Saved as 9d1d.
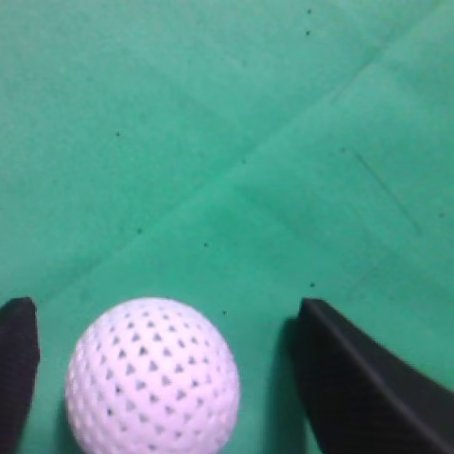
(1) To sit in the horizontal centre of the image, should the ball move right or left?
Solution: right
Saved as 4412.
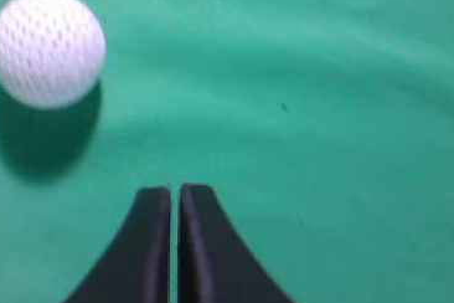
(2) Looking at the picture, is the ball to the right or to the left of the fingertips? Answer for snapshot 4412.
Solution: left
